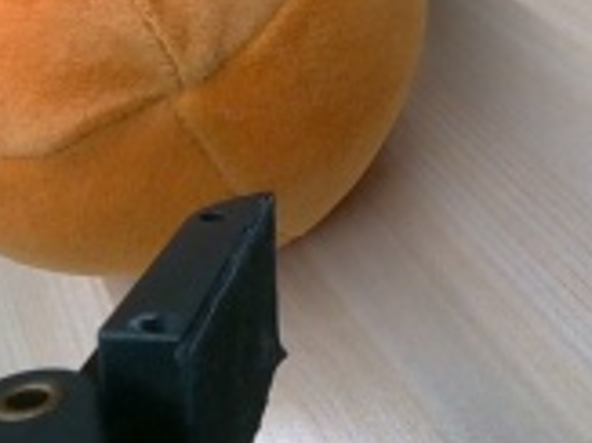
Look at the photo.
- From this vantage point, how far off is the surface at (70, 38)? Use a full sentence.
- The surface at (70, 38) lies at roughly 12.4 cm from the camera.
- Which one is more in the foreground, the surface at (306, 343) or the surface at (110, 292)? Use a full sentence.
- Measured from the camera, the closer of the surface at (306, 343) and the surface at (110, 292) is the surface at (306, 343).
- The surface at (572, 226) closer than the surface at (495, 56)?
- Yes
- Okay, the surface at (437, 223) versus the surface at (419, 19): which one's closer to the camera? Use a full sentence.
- Between the surface at (437, 223) and the surface at (419, 19), the one that comes first in depth is the surface at (419, 19).
